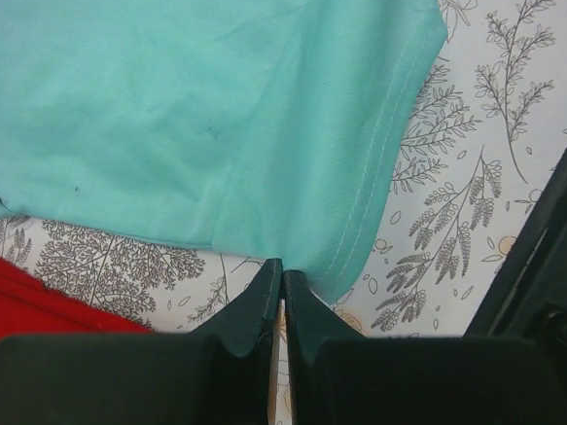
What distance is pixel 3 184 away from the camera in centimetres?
22.1

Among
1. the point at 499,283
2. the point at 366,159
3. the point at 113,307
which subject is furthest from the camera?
the point at 113,307

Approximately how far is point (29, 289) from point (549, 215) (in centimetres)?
29.1

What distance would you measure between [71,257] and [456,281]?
0.223 m

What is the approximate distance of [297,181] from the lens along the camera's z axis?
153 mm

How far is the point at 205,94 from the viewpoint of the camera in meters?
0.204

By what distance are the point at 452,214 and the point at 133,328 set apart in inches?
7.49

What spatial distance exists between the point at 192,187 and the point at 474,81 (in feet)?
0.519

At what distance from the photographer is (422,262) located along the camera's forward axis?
0.677 ft

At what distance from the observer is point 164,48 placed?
0.685ft

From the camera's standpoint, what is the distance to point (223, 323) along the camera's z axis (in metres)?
0.085

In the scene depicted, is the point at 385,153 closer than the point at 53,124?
Yes

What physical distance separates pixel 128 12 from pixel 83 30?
0.028m

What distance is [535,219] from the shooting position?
199 millimetres

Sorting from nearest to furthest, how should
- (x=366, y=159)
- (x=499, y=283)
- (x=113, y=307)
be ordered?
(x=366, y=159) → (x=499, y=283) → (x=113, y=307)

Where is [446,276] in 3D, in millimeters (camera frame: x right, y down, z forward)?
(89, 35, 206)

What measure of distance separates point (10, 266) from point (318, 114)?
208 millimetres

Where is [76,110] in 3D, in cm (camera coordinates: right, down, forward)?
(-11.4, -5.6, 21.0)

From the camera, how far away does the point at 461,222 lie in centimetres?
20.3

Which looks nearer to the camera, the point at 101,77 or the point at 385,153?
the point at 385,153

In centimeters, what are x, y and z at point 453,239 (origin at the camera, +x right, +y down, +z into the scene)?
(9.2, 1.5, 20.4)

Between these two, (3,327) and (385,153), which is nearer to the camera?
(385,153)

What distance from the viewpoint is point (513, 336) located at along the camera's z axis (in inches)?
8.02
